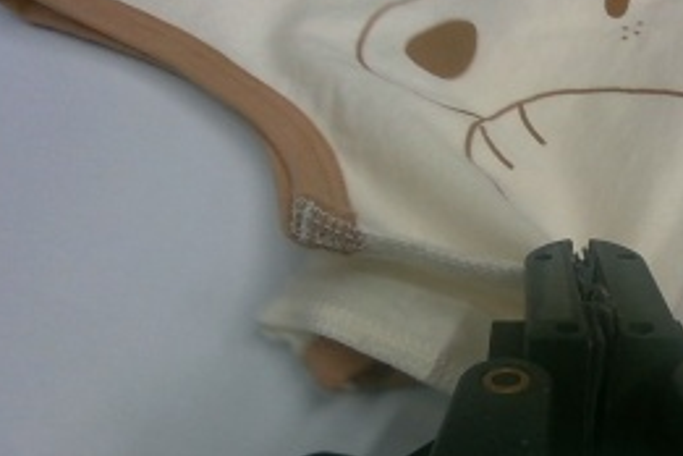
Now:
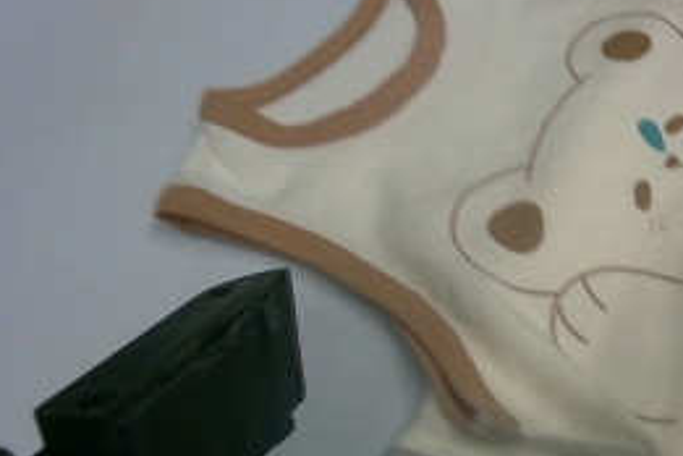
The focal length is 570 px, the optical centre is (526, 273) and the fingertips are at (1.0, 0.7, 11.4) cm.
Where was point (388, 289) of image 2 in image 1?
[257, 95]
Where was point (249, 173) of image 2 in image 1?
out of view
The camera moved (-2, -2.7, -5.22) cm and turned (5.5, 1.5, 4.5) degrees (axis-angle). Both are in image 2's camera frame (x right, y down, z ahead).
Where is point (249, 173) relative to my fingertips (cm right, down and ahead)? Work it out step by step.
In image 1: out of view, so can't triangulate
Depth by eye ≈ 21.7 cm
Right of the camera = (x - centre x) · depth / focal length = (249 - 526) · 21.7 / 570 = -10.5 cm
Down from the camera = (y - centre y) · depth / focal length = (173 - 273) · 21.7 / 570 = -3.8 cm
Offset = (right, down, depth) - fingertips = (-10.5, -3.8, 21.7) - (1.0, 0.7, 11.4) = (-11.5, -4.5, 10.3) cm
Between the fingers? no
